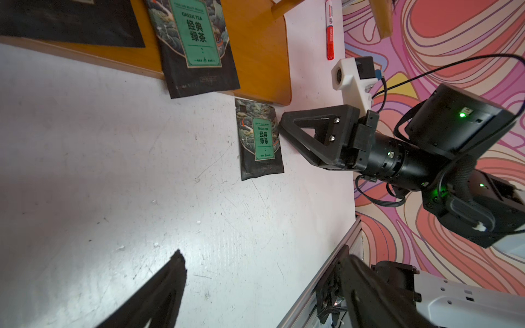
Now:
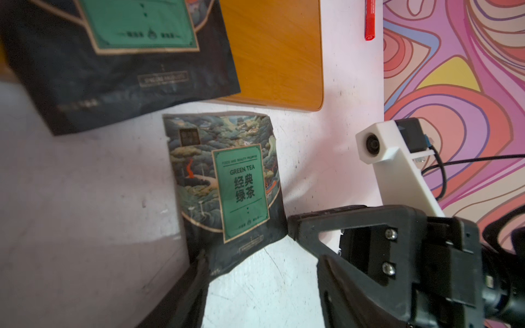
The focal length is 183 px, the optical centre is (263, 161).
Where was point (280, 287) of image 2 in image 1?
[265, 214]
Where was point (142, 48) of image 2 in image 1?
[200, 65]
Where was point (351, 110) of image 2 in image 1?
hidden
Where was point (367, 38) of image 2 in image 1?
[328, 58]
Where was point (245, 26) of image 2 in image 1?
[241, 54]
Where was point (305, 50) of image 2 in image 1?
[277, 66]
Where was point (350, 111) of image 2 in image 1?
hidden
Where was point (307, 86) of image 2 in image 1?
[279, 89]
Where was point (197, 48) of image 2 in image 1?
[220, 65]
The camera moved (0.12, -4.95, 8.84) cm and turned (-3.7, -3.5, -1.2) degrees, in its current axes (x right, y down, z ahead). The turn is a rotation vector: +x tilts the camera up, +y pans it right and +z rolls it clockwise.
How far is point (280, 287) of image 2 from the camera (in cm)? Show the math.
Match in image 1: (265, 214)
Lens distortion: small, but non-square pixels can throw off triangulation
Depth by eye ≈ 15.6 cm
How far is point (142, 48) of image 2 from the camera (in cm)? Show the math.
Match in image 1: (200, 65)
Lens distortion: small, but non-square pixels can throw off triangulation
Depth by eye ≈ 6.6 cm
